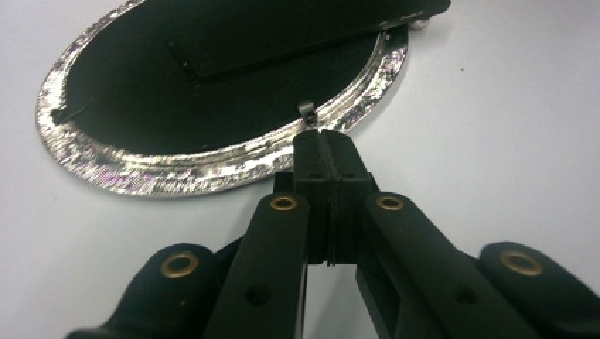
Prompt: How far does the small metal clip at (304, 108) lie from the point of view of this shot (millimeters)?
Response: Approximately 119 mm.

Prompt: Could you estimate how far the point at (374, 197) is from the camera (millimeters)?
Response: Estimated at 74 mm.

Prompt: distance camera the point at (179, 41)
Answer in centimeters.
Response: The camera is 14.3 cm from the point at (179, 41).

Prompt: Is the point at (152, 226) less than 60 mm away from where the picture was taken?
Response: nope

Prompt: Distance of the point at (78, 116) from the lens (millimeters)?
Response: Maybe 126 mm.

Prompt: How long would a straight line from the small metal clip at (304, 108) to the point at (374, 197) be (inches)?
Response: The distance is about 2.2 in.

